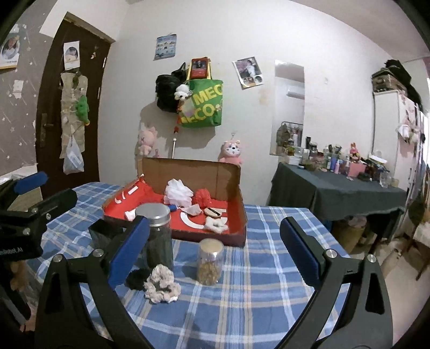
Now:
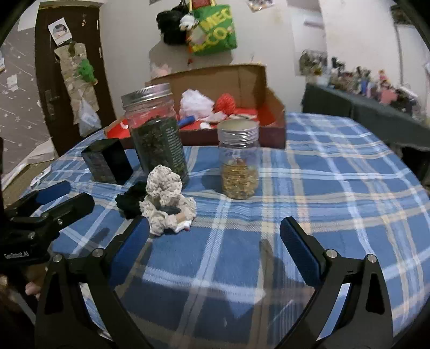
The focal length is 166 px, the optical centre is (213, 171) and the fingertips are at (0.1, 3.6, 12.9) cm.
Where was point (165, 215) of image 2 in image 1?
[163, 293]
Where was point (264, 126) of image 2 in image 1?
[229, 234]
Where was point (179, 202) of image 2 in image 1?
[170, 285]
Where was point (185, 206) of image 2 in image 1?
[174, 288]
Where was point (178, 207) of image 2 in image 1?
[169, 288]
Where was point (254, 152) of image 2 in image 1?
[220, 253]
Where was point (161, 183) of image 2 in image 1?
[161, 275]
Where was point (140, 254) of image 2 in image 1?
[145, 313]
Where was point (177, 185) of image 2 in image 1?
[171, 277]
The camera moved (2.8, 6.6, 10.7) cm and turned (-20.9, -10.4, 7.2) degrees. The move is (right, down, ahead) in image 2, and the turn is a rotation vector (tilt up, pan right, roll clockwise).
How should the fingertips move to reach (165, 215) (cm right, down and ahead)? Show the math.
In image 1: (163, 293)
Lens distortion: too large to triangulate
Estimated depth ≈ 14.0 cm
Right of the camera ≈ -4.3 cm
Down from the camera ≈ 3.9 cm
From the fingertips = (right, down, depth) - fingertips = (-4.3, 3.9, 14.0) - (0.1, 3.6, 12.9) = (-4.4, 0.3, 1.1) cm
Between the fingers? maybe
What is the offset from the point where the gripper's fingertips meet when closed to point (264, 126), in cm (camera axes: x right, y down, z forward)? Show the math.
In image 1: (229, 234)
Lens distortion: too large to triangulate
Estimated depth ≈ 23.7 cm
Right of the camera ≈ 7.7 cm
Down from the camera ≈ -6.7 cm
From the fingertips = (right, down, depth) - fingertips = (7.7, -6.7, 23.7) - (0.1, 3.6, 12.9) = (7.6, -10.3, 10.8) cm
Between the fingers? no
